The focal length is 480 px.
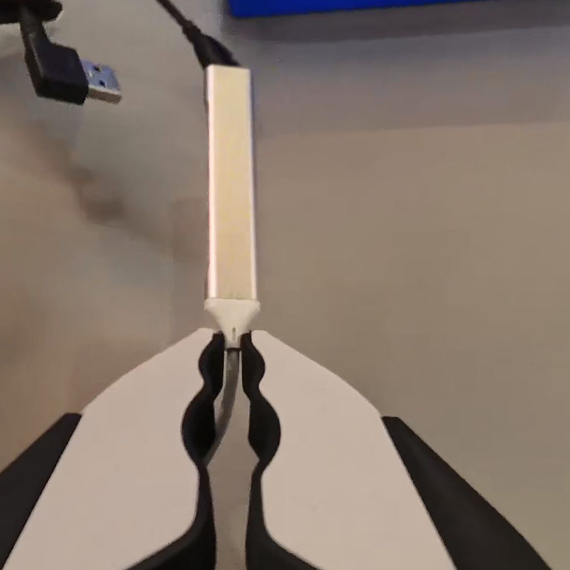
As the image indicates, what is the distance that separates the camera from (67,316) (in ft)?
0.902

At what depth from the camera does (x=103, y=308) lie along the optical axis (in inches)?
10.89

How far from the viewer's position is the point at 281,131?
0.325 meters

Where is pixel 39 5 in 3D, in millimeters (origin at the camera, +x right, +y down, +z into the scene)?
(-80, -87, 165)

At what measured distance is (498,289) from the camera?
277mm

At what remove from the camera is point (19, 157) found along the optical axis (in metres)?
0.325

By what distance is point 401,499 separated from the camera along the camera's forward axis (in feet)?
0.243

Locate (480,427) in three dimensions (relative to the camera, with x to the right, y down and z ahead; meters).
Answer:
(0.099, 0.075, 0.245)

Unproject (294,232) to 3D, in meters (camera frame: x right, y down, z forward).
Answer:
(0.004, -0.027, 0.295)

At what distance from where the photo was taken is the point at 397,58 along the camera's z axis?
34.6 centimetres

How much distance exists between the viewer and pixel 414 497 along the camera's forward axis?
75mm

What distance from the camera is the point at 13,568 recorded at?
56 mm
